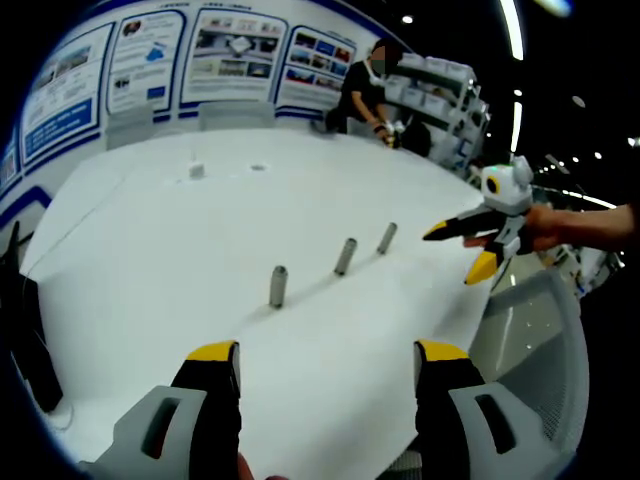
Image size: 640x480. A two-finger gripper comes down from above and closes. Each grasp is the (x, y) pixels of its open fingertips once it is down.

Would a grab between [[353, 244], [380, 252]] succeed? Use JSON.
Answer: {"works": false, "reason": "misses"}

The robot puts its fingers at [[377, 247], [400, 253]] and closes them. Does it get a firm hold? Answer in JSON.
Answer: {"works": false, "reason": "misses"}

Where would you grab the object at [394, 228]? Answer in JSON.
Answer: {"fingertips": [[375, 236], [398, 242]]}

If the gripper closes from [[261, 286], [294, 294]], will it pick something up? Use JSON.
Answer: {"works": true}

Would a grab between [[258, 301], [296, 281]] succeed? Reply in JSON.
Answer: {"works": true}

